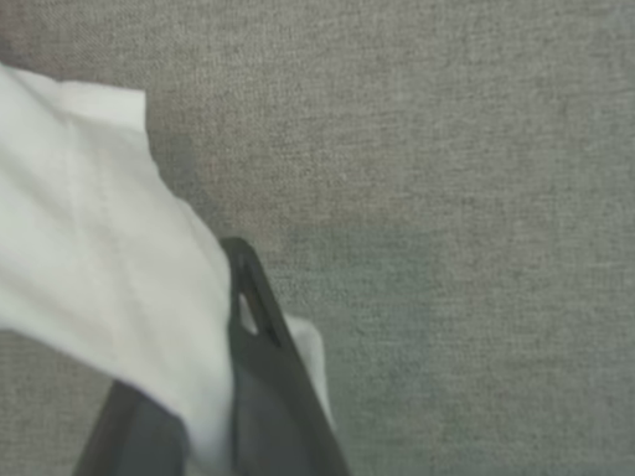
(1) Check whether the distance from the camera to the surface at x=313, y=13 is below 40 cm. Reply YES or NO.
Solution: YES
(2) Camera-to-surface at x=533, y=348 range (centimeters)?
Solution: 16.4 cm
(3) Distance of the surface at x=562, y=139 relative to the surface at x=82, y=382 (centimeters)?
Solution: 14.0 cm
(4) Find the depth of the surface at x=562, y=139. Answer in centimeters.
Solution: 16.3 cm
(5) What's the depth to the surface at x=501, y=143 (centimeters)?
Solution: 16.2 cm
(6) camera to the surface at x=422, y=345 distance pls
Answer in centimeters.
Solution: 16.4 cm
